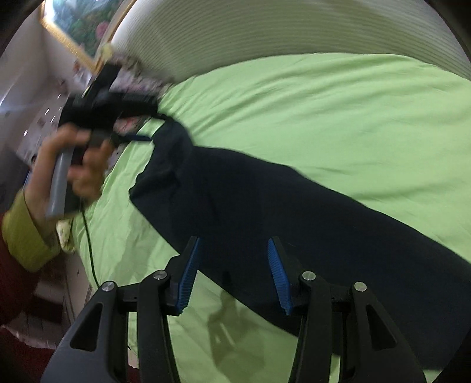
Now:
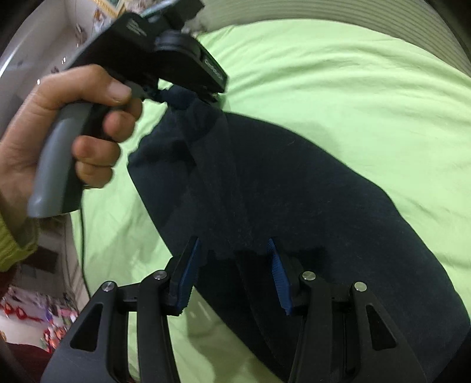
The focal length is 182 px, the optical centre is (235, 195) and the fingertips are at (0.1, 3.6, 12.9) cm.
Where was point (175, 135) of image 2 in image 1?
[163, 169]
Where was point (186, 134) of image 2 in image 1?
[169, 167]
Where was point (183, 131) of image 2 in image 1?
[168, 165]
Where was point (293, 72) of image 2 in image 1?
[237, 109]
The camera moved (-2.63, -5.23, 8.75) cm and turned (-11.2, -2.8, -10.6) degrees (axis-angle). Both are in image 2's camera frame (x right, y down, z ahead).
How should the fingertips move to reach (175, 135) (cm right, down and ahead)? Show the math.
Match in image 1: (163, 169)
Lens distortion: too large to triangulate
Depth ≈ 22.8 cm
Right of the camera ≈ -8.1 cm
Down from the camera ≈ -8.1 cm
Offset = (right, down, depth) − fingertips = (-8.1, -8.1, 22.8) − (0.1, 3.6, 12.9) = (-8.2, -11.7, 9.9) cm
Between the fingers? no
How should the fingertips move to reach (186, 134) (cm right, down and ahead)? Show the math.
Match in image 1: (169, 167)
Lens distortion: too large to triangulate
Depth ≈ 21.4 cm
Right of the camera ≈ -6.2 cm
Down from the camera ≈ -7.7 cm
Offset = (right, down, depth) − fingertips = (-6.2, -7.7, 21.4) − (0.1, 3.6, 12.9) = (-6.3, -11.3, 8.5) cm
Between the fingers? no
